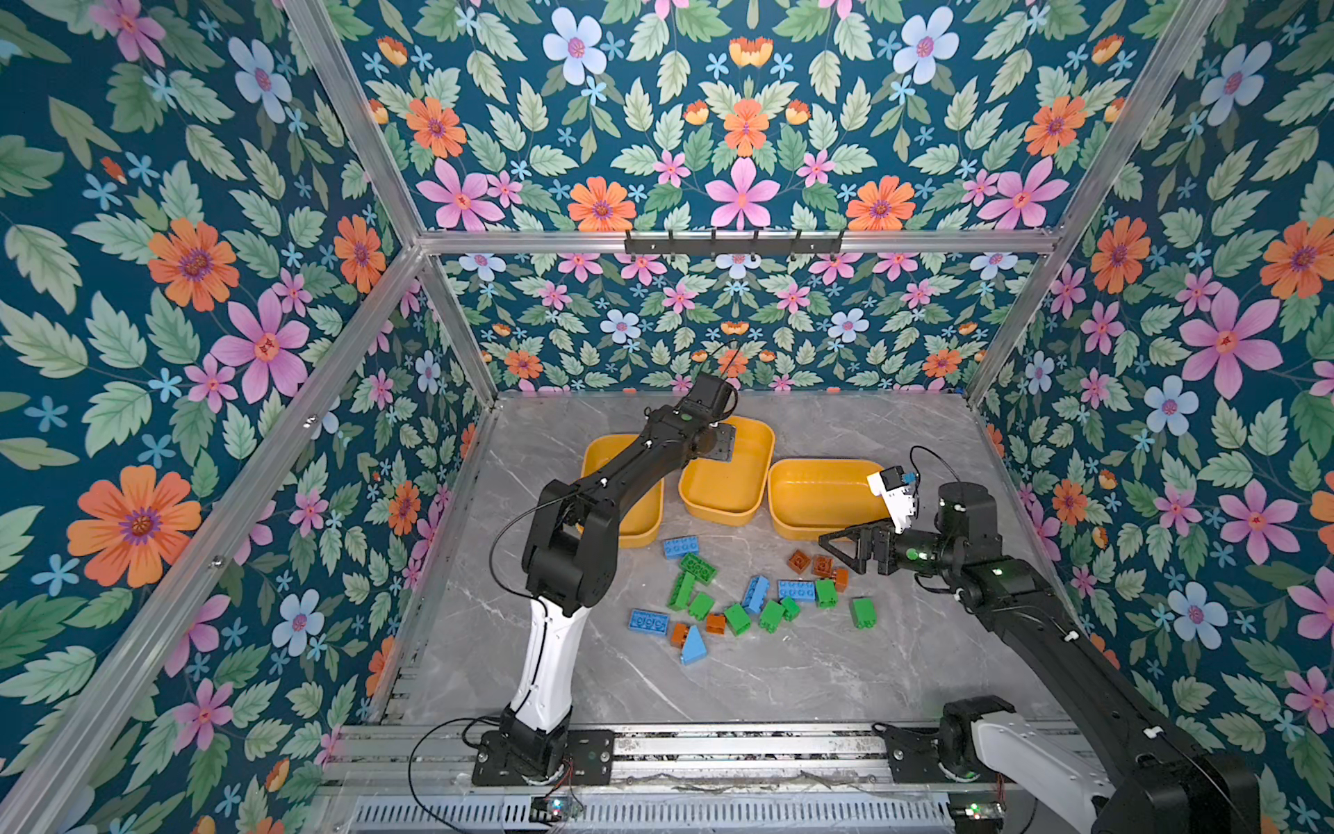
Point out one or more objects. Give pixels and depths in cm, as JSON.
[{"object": "blue lego brick", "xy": [677, 548], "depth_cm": 95.6}, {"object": "green lego brick", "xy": [825, 589], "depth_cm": 89.6}, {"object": "brown lego brick", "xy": [716, 623], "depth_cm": 87.5}, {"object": "blue sloped lego brick", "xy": [693, 650], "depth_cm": 83.0}, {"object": "blue lego brick", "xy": [755, 593], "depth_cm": 88.1}, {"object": "aluminium front rail", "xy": [756, 778], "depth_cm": 73.8}]
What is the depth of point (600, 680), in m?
0.829
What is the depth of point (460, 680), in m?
0.822
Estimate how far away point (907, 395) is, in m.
1.246
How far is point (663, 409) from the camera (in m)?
0.739
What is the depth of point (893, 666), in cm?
83.8
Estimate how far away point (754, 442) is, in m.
1.123
